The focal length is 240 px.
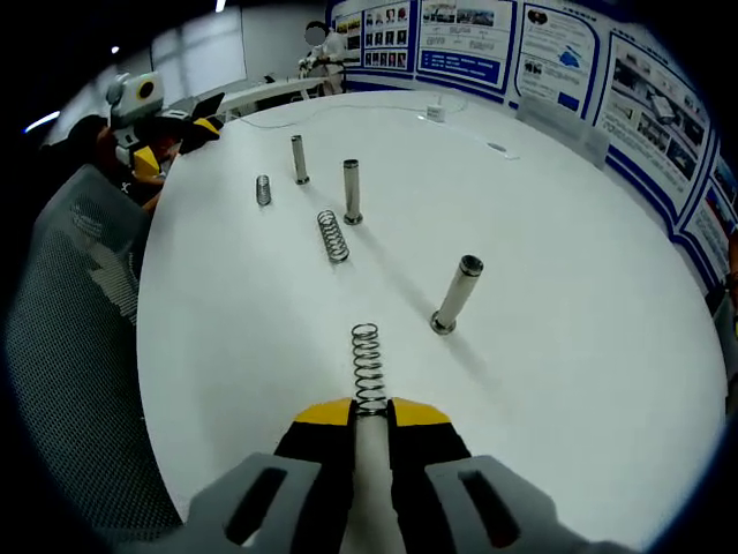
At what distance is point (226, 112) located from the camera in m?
1.328

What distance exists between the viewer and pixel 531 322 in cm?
15.2

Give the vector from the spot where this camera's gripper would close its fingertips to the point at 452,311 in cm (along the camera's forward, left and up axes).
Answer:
(0.4, -4.0, 4.7)

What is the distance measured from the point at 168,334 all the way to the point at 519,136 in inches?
31.60

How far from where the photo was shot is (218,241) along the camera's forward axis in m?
0.196

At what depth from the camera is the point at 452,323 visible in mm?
143

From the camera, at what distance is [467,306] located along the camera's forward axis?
16.0 centimetres

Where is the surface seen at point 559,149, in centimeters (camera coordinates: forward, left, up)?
(51.9, -60.1, 43.8)

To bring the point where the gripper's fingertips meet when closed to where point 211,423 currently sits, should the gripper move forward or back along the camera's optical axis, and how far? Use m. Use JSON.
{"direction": "back", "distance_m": 0.021}

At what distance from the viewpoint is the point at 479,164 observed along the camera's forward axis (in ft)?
1.022

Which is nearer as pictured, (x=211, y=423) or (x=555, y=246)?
(x=211, y=423)

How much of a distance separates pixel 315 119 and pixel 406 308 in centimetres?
51.6

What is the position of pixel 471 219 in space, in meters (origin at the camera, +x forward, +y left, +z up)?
(0.221, -0.096, 0.064)

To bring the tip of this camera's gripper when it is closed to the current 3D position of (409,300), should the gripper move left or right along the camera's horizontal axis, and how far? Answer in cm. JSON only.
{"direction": "right", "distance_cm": 2.0}

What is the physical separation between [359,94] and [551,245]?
34.52 inches

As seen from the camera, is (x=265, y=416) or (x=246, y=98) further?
(x=246, y=98)

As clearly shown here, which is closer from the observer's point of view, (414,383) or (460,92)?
(414,383)

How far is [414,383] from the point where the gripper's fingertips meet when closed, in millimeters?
20

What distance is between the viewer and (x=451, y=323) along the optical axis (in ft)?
0.464

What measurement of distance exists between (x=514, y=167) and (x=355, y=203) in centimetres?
31.3

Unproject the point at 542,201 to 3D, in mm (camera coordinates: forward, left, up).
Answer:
(264, -235, 117)

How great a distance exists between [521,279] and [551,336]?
0.179 feet

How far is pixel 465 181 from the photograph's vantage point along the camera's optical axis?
0.270 metres

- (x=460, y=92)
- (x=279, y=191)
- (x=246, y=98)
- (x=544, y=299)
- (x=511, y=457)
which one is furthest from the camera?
(x=460, y=92)

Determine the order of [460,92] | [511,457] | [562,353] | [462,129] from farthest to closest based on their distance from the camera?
[460,92]
[462,129]
[562,353]
[511,457]

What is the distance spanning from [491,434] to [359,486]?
7.8 cm

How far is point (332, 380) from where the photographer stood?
0.421 ft
